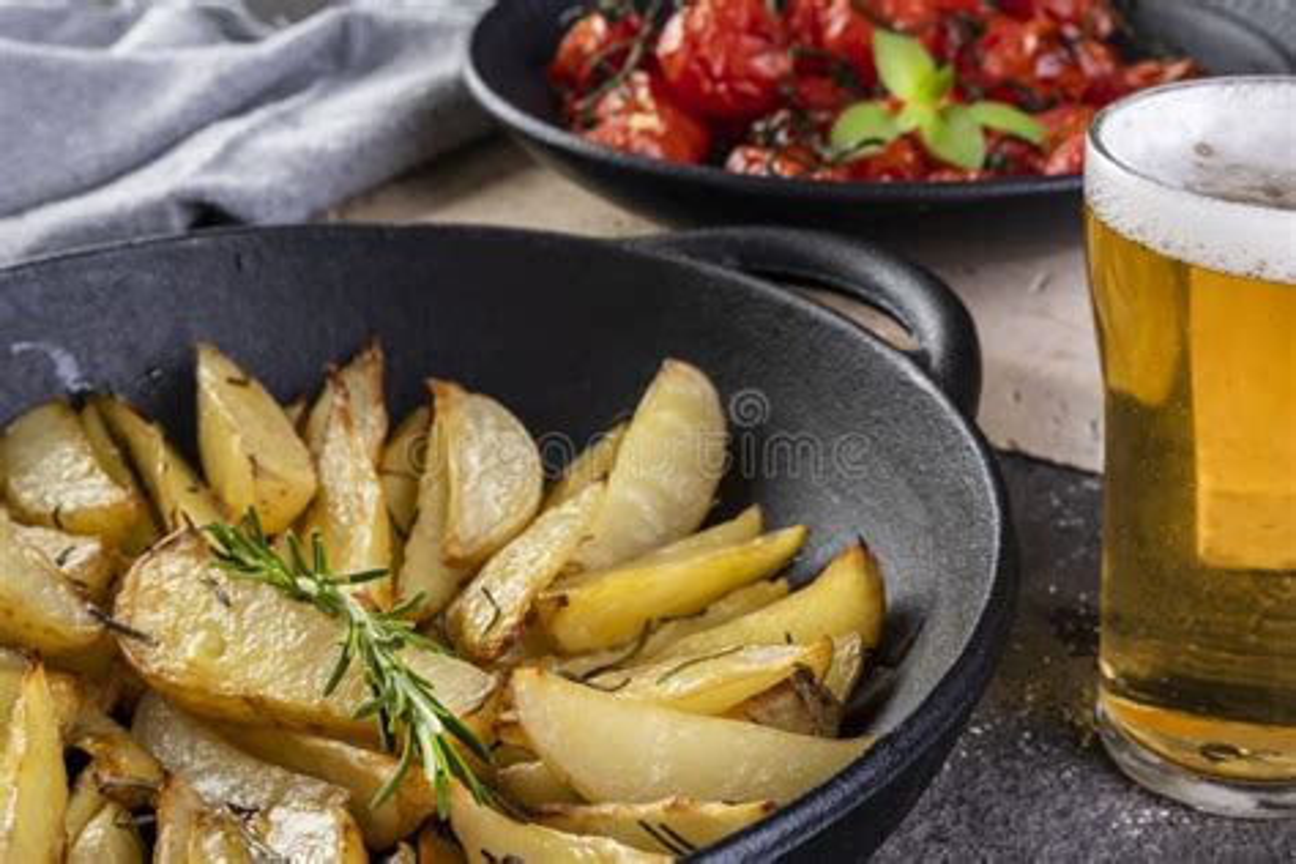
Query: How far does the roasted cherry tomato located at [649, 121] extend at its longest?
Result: 0.033 meters
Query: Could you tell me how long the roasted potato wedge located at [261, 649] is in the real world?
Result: 0.075 meters
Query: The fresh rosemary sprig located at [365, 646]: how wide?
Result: 0.024 meters
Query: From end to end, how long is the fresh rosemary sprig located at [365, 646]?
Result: 0.070 meters
